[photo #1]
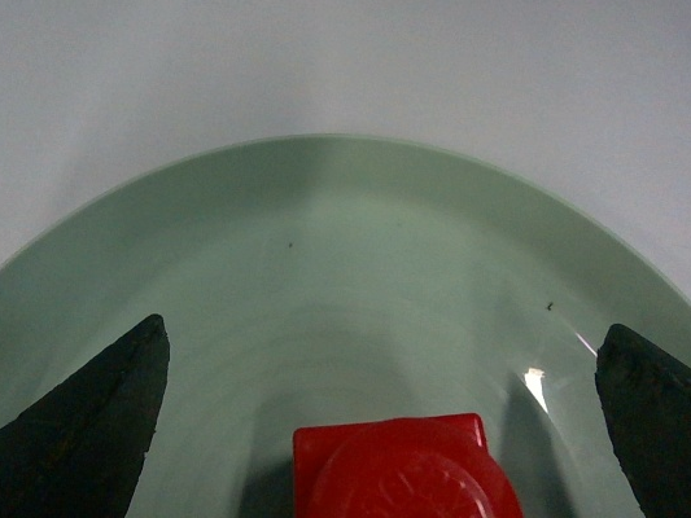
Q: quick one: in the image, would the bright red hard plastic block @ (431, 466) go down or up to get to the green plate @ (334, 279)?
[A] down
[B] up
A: [B] up
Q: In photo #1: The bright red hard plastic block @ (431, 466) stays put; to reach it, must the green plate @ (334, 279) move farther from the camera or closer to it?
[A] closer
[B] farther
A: [A] closer
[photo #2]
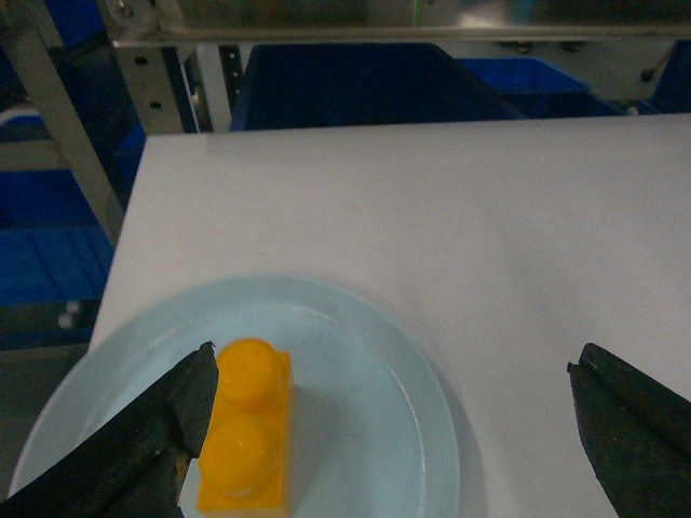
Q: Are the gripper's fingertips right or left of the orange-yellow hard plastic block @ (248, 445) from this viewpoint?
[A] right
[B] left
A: [A] right
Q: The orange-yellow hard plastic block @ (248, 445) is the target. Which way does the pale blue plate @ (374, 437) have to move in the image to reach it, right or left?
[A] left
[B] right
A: [A] left
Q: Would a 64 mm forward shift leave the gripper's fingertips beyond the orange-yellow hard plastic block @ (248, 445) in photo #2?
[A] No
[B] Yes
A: [B] Yes
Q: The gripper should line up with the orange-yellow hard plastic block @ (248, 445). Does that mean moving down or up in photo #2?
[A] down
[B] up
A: [A] down
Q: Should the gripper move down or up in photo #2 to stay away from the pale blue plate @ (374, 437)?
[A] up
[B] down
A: [A] up
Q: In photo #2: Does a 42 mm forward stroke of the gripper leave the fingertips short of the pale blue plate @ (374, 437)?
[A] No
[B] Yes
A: [B] Yes
